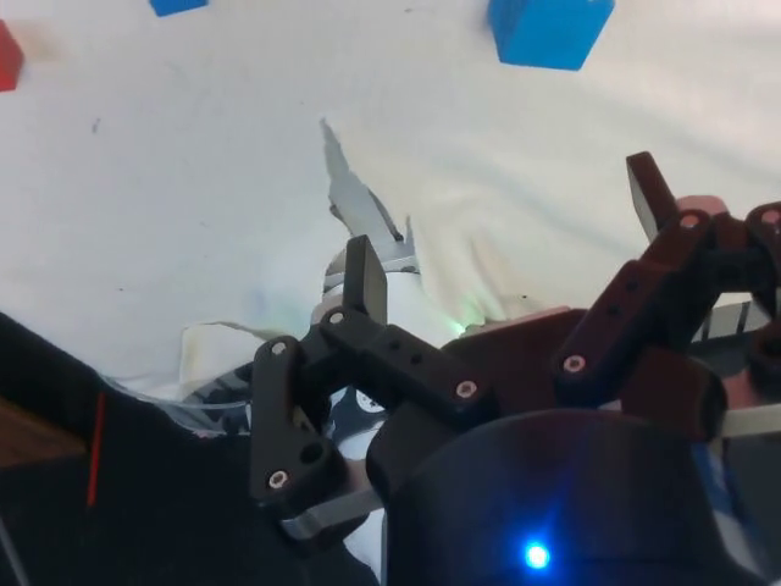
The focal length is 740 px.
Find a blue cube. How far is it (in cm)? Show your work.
Pixel: (549, 28)
Endpoints: (493, 35), (599, 35)
Span in the image = 599 − 493 = 106 px
Physical span ≈ 5.9 cm
Distance from the camera = focal length × physical span ÷ span in the image = 740 × 5.9 ÷ 106 = 41.2 cm
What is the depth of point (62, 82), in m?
0.476
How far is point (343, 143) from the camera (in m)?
0.537
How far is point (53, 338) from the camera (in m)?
0.756
